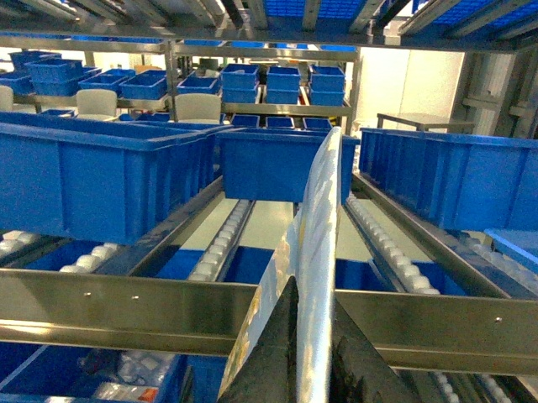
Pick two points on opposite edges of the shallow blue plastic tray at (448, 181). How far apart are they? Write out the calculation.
Physical size ≈ 17.3 cm
Edges: (446, 229), (452, 134)
Size in the image = √((452 - 446)² + (229 - 134)²) = 95 px
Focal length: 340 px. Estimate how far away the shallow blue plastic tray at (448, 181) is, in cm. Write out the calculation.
Distance = focal length · physical size / size in the image = 340 · 17.3 / 95 = 61.9 cm
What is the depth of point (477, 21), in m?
0.925
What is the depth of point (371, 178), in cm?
111.4
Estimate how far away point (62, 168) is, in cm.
49.3
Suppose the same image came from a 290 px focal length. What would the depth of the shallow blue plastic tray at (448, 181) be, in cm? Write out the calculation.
Distance = focal length · physical size / size in the image = 290 · 17.3 / 95 = 52.8 cm
